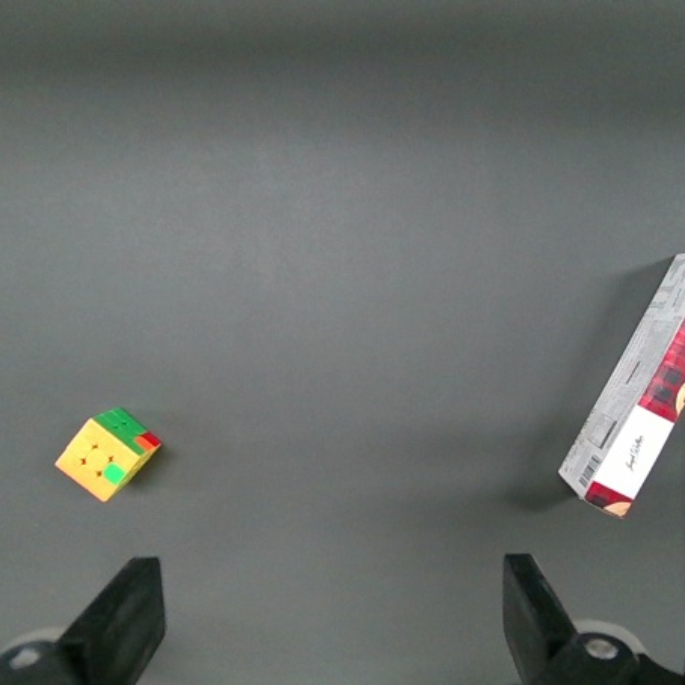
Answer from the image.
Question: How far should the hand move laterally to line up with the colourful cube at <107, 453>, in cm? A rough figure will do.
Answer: left by 22

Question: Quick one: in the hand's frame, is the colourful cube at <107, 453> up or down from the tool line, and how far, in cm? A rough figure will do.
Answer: down by 8

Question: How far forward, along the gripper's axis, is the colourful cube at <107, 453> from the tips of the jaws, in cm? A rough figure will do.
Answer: 36

